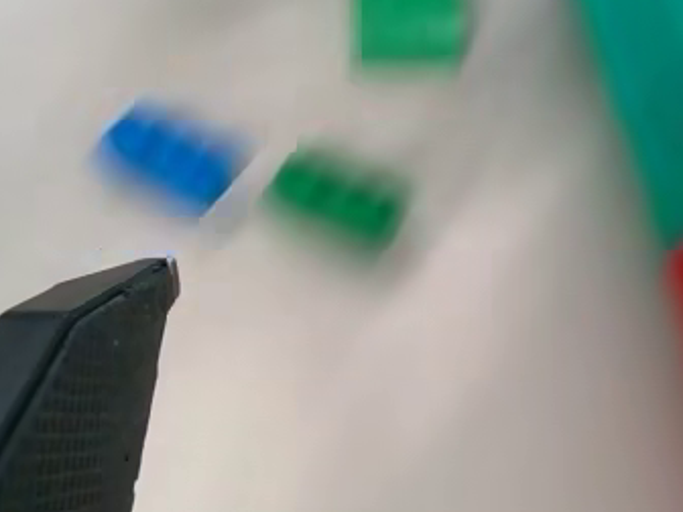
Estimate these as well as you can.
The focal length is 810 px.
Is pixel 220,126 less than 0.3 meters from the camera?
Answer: Yep
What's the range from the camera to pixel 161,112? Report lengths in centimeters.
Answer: About 22.4 centimeters
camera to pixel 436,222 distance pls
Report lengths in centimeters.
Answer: About 20.3 centimeters
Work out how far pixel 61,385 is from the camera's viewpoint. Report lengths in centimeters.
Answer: About 7.2 centimeters
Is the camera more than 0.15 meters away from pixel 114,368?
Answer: Nope
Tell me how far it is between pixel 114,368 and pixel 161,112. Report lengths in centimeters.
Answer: About 15.0 centimeters
